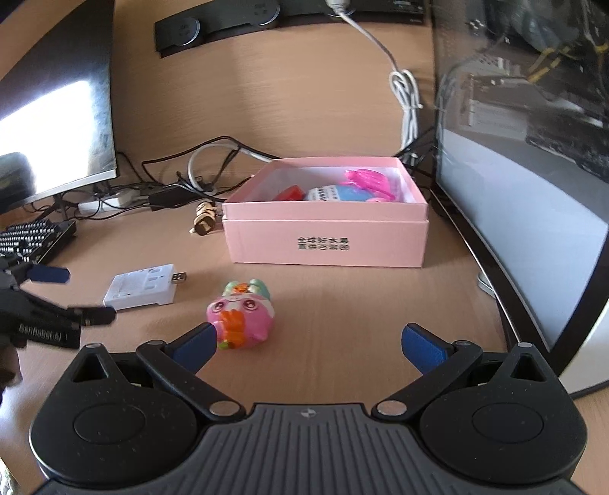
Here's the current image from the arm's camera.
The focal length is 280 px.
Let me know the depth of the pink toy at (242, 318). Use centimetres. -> 18.6 cm
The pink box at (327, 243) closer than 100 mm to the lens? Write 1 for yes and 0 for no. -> 0
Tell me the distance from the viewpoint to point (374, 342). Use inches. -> 7.9 in
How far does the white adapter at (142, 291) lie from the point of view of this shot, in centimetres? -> 24.3 cm
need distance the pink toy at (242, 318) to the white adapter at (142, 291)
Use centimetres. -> 13.0 cm
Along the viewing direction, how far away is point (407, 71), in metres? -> 0.354 m
